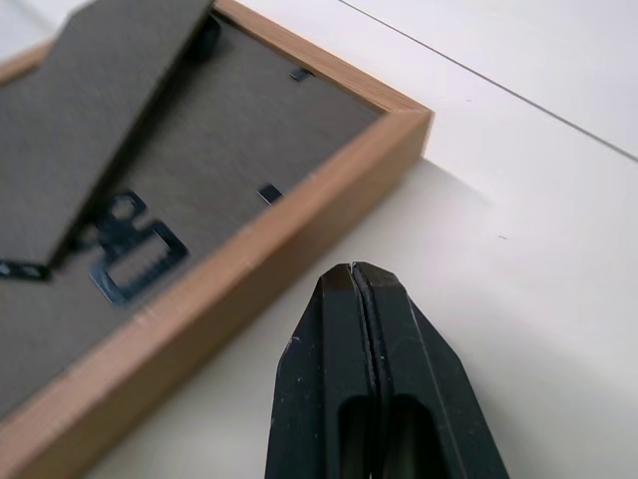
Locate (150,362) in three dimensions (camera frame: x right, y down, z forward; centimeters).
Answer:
(-3.3, 2.5, 7.9)

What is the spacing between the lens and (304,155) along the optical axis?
0.345 ft

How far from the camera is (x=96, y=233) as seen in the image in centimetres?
9.4

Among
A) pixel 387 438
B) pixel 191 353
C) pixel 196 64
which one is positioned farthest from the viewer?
pixel 196 64

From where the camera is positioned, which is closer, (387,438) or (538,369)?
(387,438)

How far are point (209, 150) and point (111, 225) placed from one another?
32mm

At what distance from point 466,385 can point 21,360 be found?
0.279 ft

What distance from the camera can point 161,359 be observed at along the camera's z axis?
0.081 meters

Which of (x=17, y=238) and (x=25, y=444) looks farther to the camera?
(x=17, y=238)

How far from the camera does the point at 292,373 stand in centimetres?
6.5

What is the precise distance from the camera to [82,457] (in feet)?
0.264

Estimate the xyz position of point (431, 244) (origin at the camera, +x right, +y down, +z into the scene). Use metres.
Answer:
(0.034, 0.002, 0.115)

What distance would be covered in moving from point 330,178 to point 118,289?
0.056 meters

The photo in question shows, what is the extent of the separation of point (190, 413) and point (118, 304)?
3.1cm

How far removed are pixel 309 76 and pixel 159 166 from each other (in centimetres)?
5.4

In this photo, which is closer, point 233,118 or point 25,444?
point 25,444

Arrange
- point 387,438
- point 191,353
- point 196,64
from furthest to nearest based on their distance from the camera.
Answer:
point 196,64, point 191,353, point 387,438

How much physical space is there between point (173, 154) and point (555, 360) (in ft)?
0.368

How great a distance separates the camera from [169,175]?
0.103 meters

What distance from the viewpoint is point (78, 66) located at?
4.56 inches

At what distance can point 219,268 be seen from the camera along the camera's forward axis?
0.286 feet

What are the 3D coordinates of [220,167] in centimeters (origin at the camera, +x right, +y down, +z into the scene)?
(-2.5, -1.9, 10.4)

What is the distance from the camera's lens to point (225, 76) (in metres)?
0.123
